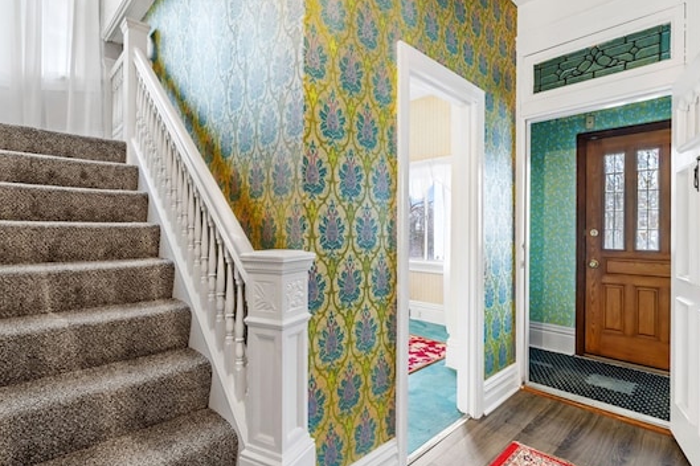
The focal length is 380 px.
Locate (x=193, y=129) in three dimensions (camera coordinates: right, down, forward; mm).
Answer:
(-905, -604, 2256)

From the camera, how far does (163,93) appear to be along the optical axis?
7.69 ft

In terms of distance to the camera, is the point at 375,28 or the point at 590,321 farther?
the point at 590,321

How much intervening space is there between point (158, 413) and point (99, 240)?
1.05 metres

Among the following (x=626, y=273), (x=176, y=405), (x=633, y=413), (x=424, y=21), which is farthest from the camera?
(x=626, y=273)

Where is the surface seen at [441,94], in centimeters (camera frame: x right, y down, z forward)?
(57, -86, 238)

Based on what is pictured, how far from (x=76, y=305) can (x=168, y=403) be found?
0.67 m

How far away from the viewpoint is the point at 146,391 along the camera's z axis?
59.7 inches

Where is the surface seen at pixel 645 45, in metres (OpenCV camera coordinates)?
(1.86, -1.18, 2.38)

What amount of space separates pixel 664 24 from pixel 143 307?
3365 mm

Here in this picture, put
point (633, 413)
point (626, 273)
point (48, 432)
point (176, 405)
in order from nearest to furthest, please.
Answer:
point (48, 432), point (176, 405), point (633, 413), point (626, 273)

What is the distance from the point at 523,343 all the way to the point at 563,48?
220 centimetres

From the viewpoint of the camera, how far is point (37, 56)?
3.48m

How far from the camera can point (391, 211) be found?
1878 mm

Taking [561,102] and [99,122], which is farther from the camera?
[99,122]

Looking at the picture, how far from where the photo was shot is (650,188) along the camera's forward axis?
130 inches

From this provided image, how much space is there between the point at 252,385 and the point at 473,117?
2104 mm

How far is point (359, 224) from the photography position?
5.63 feet

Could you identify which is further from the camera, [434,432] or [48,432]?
[434,432]

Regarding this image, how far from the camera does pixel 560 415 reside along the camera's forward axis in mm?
2478

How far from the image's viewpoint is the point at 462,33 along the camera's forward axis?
7.82 feet

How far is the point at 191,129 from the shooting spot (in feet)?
7.51

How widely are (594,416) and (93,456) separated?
2747 mm
